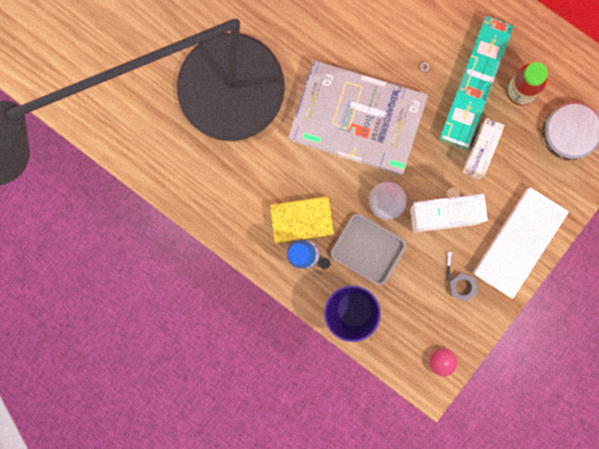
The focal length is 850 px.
- Depth to the spot at (411, 67), please. (in cm)
- Around 132 centimetres
- Depth to the sponge @ (301, 219), please. (in cm)
- Around 129 centimetres
- Depth to the spot at (321, 69), please. (in cm)
- Around 130 centimetres
- Depth to the box @ (448, 213), please. (in cm)
- Around 114 centimetres
- Depth to the book @ (357, 118), please. (in cm)
- Around 129 centimetres
- Depth to the can @ (572, 131), please. (in cm)
- Around 125 centimetres
- please estimate depth for the spot at (315, 43)
(in cm)
- Around 133 centimetres
- Is it the case that the spot at (365, 271) lies farther from the camera than the spot at (123, 260)?
- No
